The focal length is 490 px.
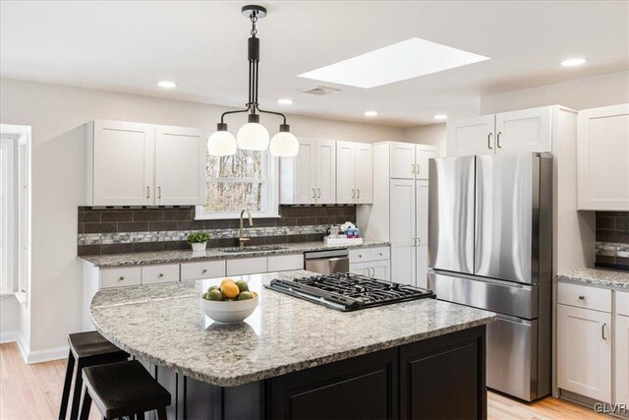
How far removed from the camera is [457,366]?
7.32ft

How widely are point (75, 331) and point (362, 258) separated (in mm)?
2943

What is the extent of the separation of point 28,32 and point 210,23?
1.15 metres

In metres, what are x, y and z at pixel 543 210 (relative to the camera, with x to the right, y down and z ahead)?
(1.67, 0.00, 3.54)

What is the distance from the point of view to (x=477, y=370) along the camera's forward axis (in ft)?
7.63

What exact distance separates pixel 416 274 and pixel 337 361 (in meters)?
4.37

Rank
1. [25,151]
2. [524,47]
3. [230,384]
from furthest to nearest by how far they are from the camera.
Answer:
[25,151] → [524,47] → [230,384]

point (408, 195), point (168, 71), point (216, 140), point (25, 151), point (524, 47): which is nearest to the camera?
point (216, 140)

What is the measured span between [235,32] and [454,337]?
209 centimetres

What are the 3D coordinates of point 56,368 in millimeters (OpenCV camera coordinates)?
(-2175, 1334, 4102)

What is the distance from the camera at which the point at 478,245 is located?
377 centimetres

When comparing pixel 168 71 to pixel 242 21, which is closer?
pixel 242 21

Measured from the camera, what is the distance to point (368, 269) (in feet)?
18.1

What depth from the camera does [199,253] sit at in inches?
181

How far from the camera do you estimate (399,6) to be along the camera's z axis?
98.3 inches

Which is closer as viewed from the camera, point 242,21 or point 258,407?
point 258,407

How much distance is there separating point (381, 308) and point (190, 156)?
9.49 ft

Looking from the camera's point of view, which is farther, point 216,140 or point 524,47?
point 524,47

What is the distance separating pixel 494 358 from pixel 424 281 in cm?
239

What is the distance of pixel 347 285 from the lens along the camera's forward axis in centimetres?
280

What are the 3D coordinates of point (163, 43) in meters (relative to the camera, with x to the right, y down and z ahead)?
(-0.96, -1.06, 3.11)

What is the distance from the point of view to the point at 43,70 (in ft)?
12.4

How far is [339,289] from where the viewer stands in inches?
106
